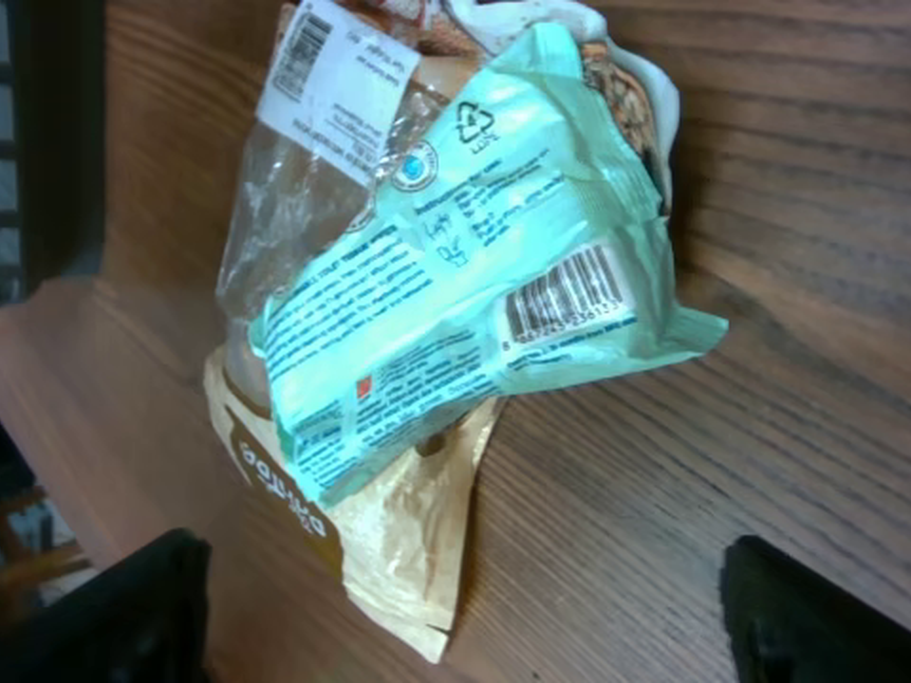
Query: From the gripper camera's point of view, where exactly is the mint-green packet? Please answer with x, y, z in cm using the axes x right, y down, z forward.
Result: 0.2, -1.1, 14.1
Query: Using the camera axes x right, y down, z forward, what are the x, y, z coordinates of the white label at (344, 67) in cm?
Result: -3.7, -7.4, 16.7
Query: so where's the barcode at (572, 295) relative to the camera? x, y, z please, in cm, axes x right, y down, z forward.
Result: 1.9, -0.9, 12.7
